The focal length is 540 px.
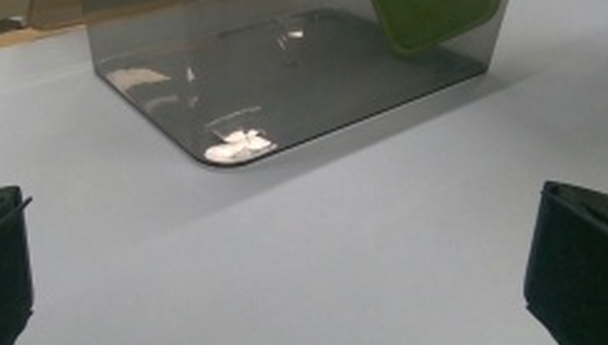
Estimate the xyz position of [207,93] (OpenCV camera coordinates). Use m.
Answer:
(-0.045, -0.036, 0.243)

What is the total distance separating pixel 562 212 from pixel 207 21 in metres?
0.172

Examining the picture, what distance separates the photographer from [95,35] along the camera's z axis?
0.321 m

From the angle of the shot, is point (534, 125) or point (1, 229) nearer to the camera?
point (1, 229)

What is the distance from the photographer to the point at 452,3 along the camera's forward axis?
1.037 feet

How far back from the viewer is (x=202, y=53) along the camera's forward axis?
23.3cm

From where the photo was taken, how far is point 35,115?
297 mm

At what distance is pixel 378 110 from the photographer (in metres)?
0.319

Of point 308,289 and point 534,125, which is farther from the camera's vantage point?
point 534,125

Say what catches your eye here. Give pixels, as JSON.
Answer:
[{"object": "clear box", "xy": [291, 26]}]

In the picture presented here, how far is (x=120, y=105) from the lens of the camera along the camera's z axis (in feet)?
1.030

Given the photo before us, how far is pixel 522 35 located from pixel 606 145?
0.535 feet

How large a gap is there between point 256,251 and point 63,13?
11.51 inches

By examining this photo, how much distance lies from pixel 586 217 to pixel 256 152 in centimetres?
19.6

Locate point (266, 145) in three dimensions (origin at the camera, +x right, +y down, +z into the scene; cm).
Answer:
(-2.0, -1.4, 27.1)

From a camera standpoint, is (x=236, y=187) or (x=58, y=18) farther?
(x=58, y=18)

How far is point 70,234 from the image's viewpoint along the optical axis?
21.6 cm

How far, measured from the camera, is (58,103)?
31.2 cm
